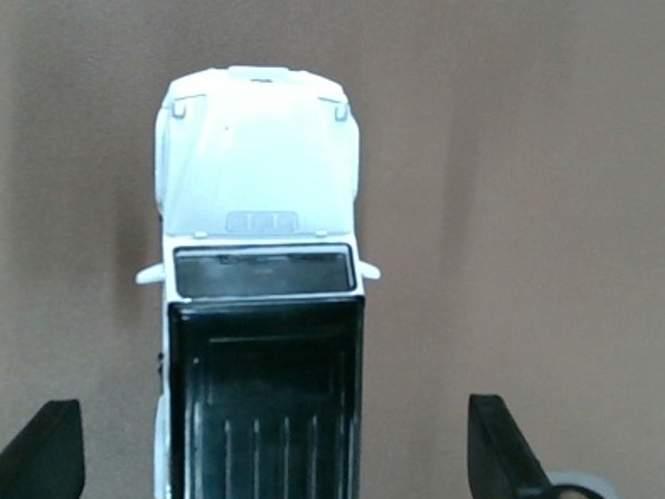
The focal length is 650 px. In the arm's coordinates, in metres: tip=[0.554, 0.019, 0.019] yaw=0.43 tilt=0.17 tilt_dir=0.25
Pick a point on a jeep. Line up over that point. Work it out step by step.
Jeep: at (260, 191)
Going straight down, the gripper lands at: (279, 411)
Error right in the image ≈ -0.003 m
Error up in the image ≈ 0.058 m
Image right, in the arm's axes = (cos(yaw), sin(yaw)) = (cos(0.43), sin(0.43)) = (0.909, 0.417)
Image up, in the arm's axes = (-sin(yaw), cos(yaw)) = (-0.417, 0.909)
Move = error right · image right + error up · image up = -0.003 · (0.909, 0.417) + 0.058 · (-0.417, 0.909) = (-0.027, 0.051) m
Target = tip + move = (0.554, 0.019) + (-0.027, 0.051) = (0.527, 0.070) m
Length of the move = √((-0.027)² + 0.051²) = 0.058 m
Lined up before moving (within 0.02 m)? 0.058 ≥ 0.02, so no
